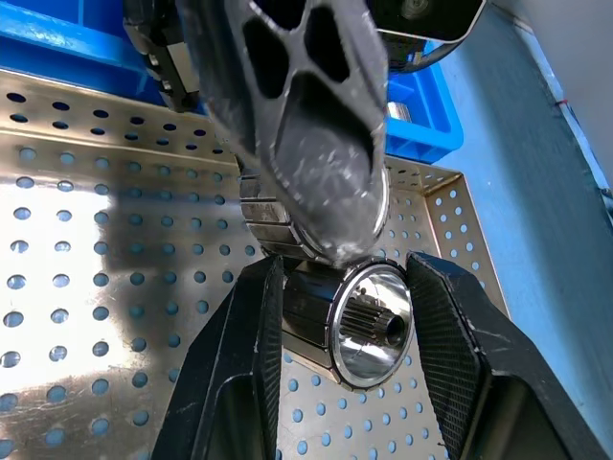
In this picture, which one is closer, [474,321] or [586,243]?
[474,321]

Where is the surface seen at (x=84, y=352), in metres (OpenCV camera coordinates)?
(-0.088, 0.050, 0.151)

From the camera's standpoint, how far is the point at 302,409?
19.4 centimetres

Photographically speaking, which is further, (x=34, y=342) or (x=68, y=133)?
(x=68, y=133)

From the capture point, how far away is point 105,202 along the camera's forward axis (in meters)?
0.176

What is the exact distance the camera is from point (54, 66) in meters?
0.140

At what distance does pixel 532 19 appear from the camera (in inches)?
22.95

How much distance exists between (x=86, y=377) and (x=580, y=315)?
42.7 centimetres

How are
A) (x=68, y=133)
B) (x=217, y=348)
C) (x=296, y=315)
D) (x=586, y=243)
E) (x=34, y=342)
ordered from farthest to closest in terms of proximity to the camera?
(x=586, y=243) > (x=68, y=133) > (x=34, y=342) > (x=296, y=315) > (x=217, y=348)

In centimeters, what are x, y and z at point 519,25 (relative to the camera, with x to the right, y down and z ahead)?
(35.7, -33.6, 60.7)

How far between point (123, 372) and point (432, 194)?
10.01 inches

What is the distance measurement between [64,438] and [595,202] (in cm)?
62.7

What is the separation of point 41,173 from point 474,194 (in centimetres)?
31.7

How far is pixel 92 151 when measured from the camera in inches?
7.11

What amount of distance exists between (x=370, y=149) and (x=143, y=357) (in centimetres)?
14.0

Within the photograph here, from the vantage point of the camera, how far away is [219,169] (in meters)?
0.218

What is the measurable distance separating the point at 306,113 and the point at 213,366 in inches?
1.81

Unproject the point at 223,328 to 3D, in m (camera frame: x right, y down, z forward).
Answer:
(-0.014, 0.018, 0.069)

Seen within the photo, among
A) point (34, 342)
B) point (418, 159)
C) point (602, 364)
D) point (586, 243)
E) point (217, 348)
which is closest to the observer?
point (217, 348)

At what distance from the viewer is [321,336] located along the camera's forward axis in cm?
9.1

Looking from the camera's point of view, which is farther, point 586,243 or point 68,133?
point 586,243

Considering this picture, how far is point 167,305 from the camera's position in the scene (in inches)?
6.92

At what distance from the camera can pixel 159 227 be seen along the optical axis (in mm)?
187
